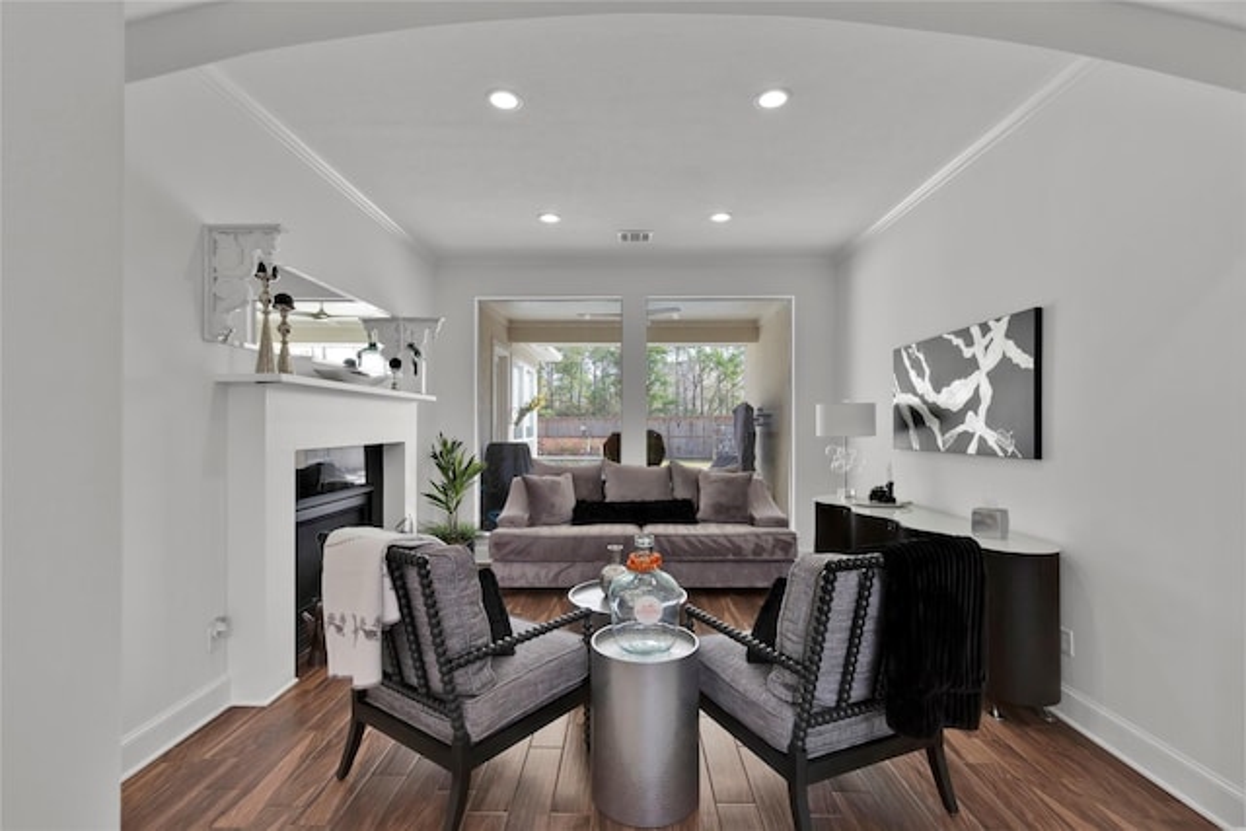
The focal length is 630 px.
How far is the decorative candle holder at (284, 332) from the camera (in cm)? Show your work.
Endpoints: (283, 292), (283, 373)
Actual span ≈ 37.5 cm
Apparent span = 373 − 292 = 81 px
Distance from the camera = focal length × actual span / apparent span = 630 × 37.5 / 81 = 291.7 cm
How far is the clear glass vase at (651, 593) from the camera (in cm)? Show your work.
Endpoints: (646, 533), (646, 653)
Actual span ≈ 39.7 cm
Apparent span = 653 − 533 = 120 px
Distance from the camera = focal length × actual span / apparent span = 630 × 39.7 / 120 = 208.4 cm
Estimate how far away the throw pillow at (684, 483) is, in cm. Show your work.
Endpoints: (670, 461), (698, 506)
Actual span ≈ 44.9 cm
Apparent span = √((698 − 670)² + (506 − 461)²) = 53 px
Distance from the camera = focal length × actual span / apparent span = 630 × 44.9 / 53 = 533.7 cm
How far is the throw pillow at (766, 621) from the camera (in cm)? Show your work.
Endpoints: (777, 577), (761, 664)
Actual span ≈ 30.3 cm
Apparent span = √((777 − 761)² + (664 − 577)²) = 88 px
Distance from the camera = focal length × actual span / apparent span = 630 × 30.3 / 88 = 216.9 cm
